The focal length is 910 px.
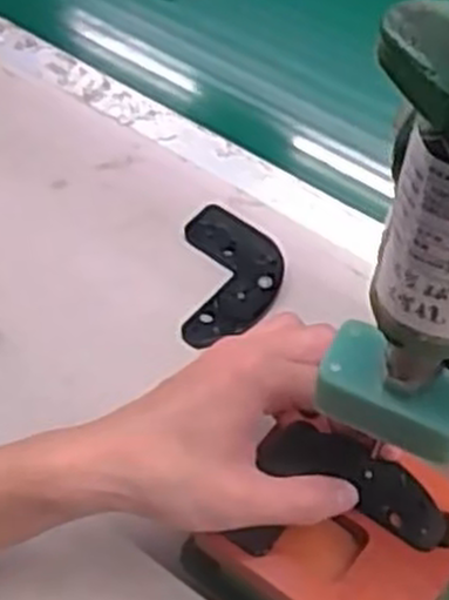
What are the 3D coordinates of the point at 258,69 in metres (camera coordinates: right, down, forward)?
(0.042, -0.294, 1.235)

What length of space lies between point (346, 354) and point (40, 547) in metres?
0.19

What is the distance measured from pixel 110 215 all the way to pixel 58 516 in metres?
0.25

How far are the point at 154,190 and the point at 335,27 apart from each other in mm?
672

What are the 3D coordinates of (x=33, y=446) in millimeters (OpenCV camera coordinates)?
(-83, 64, 388)

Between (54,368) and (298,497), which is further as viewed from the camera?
(54,368)

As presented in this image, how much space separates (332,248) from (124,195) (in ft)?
0.45

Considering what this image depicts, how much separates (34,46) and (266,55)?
1.949 feet

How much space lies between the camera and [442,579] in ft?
1.28

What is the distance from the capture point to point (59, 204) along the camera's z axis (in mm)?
585

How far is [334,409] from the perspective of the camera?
1.143 feet

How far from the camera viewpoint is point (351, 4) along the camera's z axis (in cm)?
115.8

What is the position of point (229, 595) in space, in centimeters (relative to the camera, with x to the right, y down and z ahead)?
(0.2, 13.9, 41.8)

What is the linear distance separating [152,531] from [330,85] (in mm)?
886

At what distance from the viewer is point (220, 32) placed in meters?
1.24

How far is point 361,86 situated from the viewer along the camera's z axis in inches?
47.62

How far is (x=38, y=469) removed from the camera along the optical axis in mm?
379

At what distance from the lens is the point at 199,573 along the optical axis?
42.7cm

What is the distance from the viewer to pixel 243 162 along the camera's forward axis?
1.967 ft
